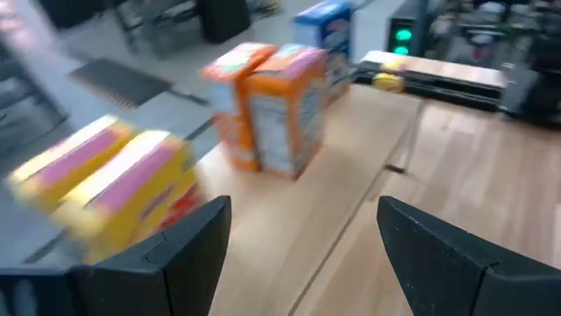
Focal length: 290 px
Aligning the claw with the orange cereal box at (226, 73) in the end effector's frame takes 6.0 centimetres left and 4.2 centimetres up.
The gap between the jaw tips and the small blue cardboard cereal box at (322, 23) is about 27.8 centimetres.
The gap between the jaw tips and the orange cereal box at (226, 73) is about 17.9 centimetres.
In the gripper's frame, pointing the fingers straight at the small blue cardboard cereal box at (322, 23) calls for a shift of 3.4 centimetres right and 9.2 centimetres up.
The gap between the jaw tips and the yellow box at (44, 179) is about 16.9 centimetres.
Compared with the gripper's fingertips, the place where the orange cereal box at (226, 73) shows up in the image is higher.
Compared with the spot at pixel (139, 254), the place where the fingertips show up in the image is higher.
